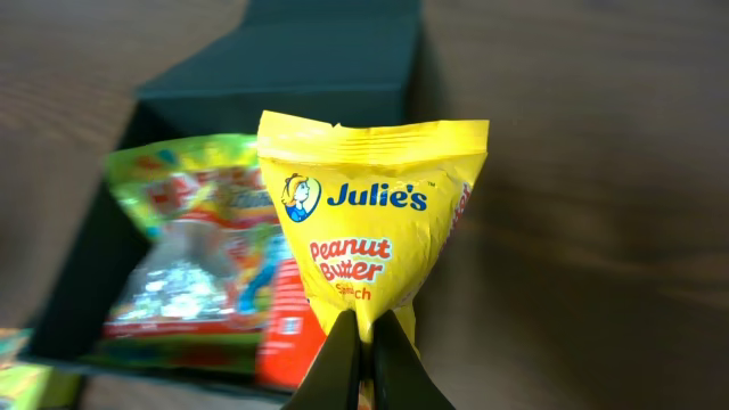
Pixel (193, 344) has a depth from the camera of 0.230 m.
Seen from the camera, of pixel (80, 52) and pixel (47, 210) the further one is pixel (80, 52).
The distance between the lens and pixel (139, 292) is 0.239 m.
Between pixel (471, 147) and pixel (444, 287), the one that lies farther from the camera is pixel (444, 287).
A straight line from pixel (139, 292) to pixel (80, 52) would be 0.363 m long.
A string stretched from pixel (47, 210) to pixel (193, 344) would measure 0.231 m.
